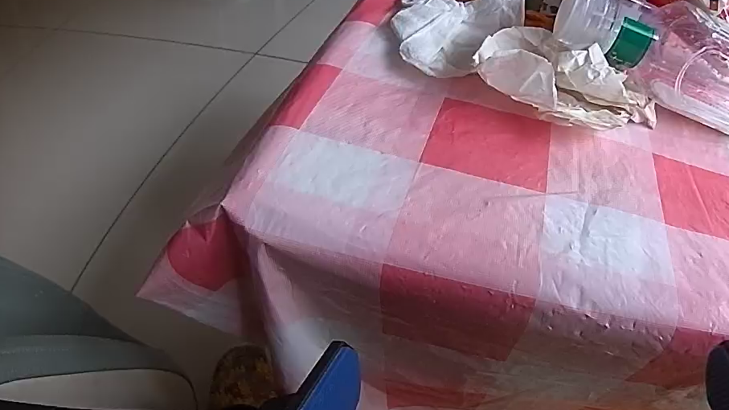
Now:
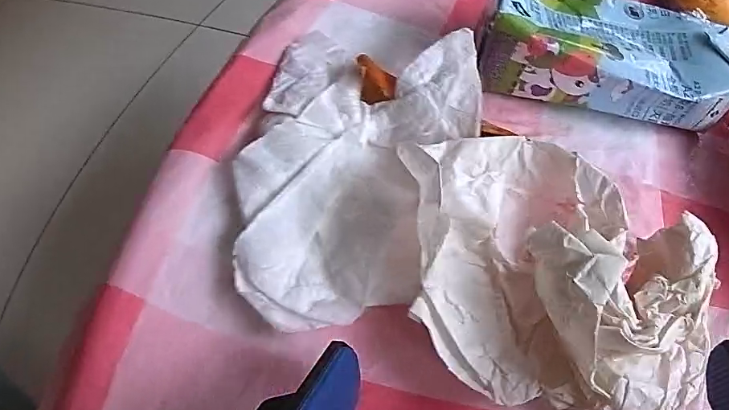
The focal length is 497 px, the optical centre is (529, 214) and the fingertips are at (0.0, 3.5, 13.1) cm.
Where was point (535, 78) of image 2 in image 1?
[552, 1]
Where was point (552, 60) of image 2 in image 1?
out of view
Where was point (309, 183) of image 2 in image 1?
[436, 26]
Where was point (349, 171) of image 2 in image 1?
[456, 24]
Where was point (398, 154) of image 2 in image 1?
[480, 22]
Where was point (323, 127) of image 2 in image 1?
[439, 7]
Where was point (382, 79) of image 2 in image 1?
out of view
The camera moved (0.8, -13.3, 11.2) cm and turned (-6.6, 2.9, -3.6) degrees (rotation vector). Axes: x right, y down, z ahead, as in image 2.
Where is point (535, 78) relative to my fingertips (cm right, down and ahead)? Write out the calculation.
In image 1: (552, 1)
Lens distortion: too large to triangulate
Estimated depth ≈ 20.0 cm
Right of the camera = (x - centre x) · depth / focal length = (535 - 529) · 20.0 / 497 = 0.2 cm
Down from the camera = (y - centre y) · depth / focal length = (78 - 214) · 20.0 / 497 = -5.5 cm
Offset = (right, down, depth) - fingertips = (0.2, -5.5, 20.0) - (0.0, 3.5, 13.1) = (0.2, -9.0, 6.9) cm
Is that point where the fingertips would close? no
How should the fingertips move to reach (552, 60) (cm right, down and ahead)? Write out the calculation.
In image 1: out of view, so can't triangulate
Estimated depth ≈ 19.2 cm
Right of the camera ≈ 0.9 cm
Down from the camera ≈ -6.2 cm
Offset = (right, down, depth) - fingertips = (0.9, -6.2, 19.2) - (0.0, 3.5, 13.1) = (0.9, -9.7, 6.1) cm
Is that point where the fingertips would close? no
